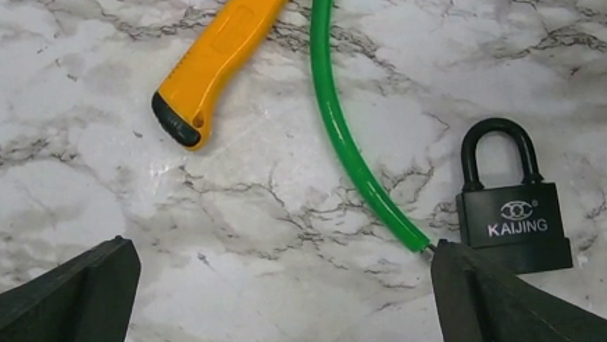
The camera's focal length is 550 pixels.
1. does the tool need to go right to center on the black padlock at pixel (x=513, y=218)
Yes.
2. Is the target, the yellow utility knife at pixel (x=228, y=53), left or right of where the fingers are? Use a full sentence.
With the gripper as reference, the yellow utility knife at pixel (x=228, y=53) sits to the left.
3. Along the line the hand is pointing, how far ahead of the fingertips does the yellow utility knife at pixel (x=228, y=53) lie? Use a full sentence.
Depth-wise, along the approach, the yellow utility knife at pixel (x=228, y=53) lies in front of the fingers by 173 millimetres.
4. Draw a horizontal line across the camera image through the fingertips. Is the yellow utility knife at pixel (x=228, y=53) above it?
Yes.
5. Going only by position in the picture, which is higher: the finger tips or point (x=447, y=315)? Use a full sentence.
In the picture, the finger tips appear higher than point (x=447, y=315).
